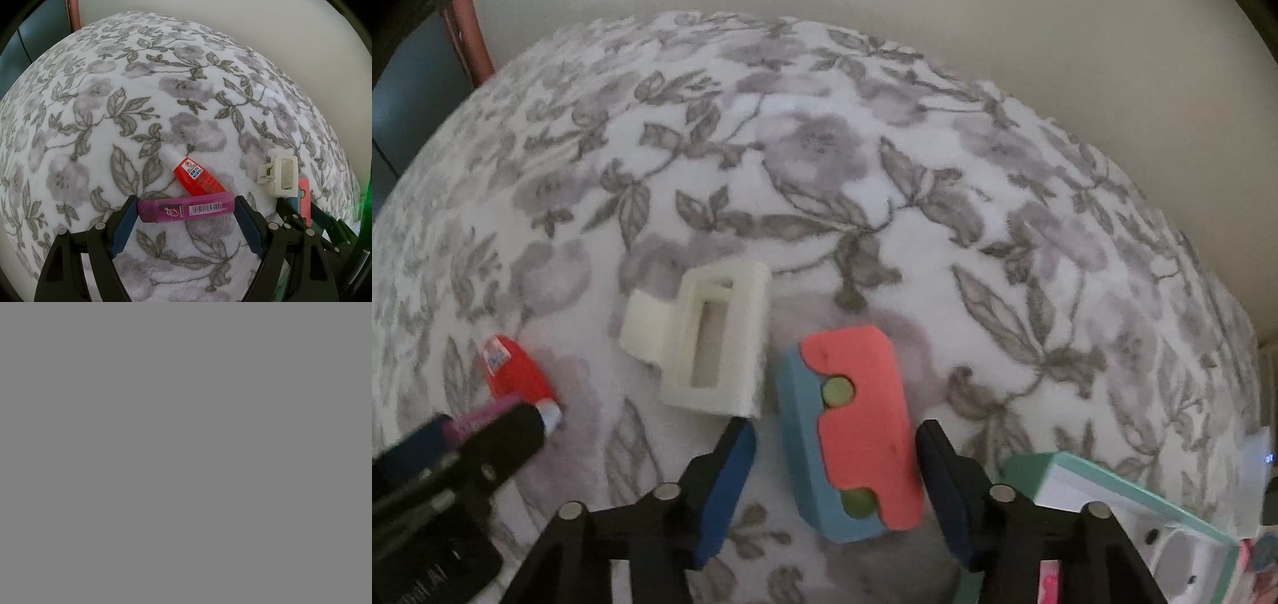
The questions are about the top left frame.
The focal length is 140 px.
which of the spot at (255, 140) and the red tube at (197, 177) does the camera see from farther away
the spot at (255, 140)
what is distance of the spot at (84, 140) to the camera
~14 cm
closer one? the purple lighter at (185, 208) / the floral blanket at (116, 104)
the purple lighter
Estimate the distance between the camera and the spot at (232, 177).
~15 cm
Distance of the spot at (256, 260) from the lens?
~12 cm
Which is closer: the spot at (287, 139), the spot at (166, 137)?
the spot at (166, 137)
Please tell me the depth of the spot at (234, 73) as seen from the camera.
~21 cm
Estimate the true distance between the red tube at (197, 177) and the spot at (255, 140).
~10 cm
